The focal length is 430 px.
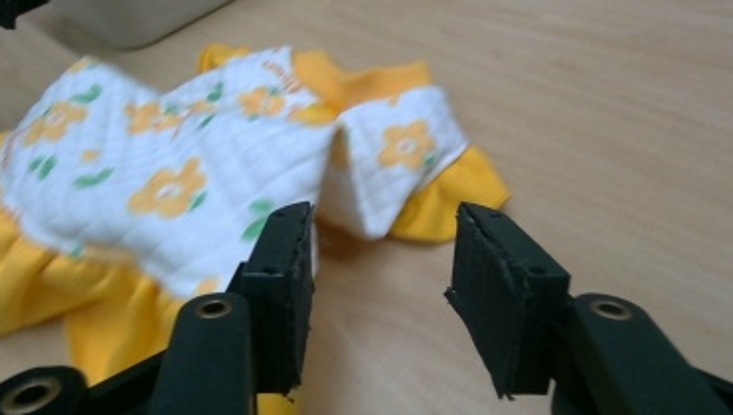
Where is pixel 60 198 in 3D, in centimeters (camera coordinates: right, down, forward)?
(-12.7, -0.4, 17.1)

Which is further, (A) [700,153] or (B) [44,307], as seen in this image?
(A) [700,153]

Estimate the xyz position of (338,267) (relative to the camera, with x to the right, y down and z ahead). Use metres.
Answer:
(-0.013, 0.028, 0.202)

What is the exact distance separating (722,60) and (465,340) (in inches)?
9.89

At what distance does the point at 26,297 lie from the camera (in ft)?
0.574

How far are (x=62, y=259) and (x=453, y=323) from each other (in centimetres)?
16.3

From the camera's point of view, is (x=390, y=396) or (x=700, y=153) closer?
(x=390, y=396)

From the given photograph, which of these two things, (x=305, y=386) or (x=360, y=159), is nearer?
(x=305, y=386)

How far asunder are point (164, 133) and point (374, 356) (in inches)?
5.33

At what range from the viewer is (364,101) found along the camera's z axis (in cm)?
23.8

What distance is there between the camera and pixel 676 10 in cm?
31.6

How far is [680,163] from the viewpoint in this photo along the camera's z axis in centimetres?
22.3

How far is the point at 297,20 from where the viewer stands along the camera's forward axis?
1.227ft

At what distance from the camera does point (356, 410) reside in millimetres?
160

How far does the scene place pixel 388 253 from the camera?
20.5cm

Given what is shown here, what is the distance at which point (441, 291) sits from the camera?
7.47 inches

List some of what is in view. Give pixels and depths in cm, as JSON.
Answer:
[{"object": "bin", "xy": [157, 2], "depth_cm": 35.8}]

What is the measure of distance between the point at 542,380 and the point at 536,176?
0.169m
